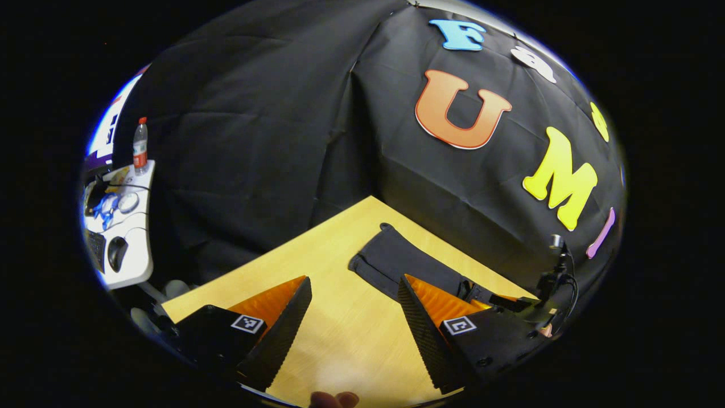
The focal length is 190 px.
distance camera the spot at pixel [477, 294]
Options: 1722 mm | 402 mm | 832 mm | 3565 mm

402 mm

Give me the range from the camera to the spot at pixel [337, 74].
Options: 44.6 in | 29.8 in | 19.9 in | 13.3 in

19.9 in

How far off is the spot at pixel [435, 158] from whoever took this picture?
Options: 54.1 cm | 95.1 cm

54.1 cm

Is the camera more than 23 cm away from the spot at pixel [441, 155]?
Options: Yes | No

Yes

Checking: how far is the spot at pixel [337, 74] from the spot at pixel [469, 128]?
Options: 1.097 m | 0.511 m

0.511 m

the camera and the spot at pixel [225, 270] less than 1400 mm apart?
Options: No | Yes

Yes

